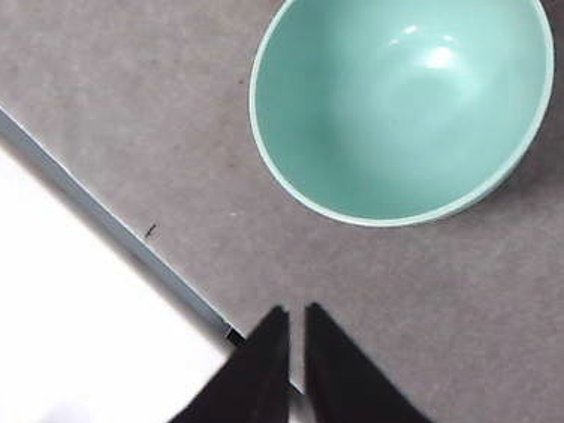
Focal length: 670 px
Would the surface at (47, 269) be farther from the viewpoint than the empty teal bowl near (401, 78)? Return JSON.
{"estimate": true}

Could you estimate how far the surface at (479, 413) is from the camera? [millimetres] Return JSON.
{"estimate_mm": 270}

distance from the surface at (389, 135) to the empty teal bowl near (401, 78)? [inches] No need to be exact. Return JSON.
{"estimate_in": 1}

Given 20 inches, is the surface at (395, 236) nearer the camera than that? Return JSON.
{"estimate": true}

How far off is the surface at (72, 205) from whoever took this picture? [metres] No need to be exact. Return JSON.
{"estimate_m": 0.37}

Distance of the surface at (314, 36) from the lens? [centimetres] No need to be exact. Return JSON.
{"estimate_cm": 29}

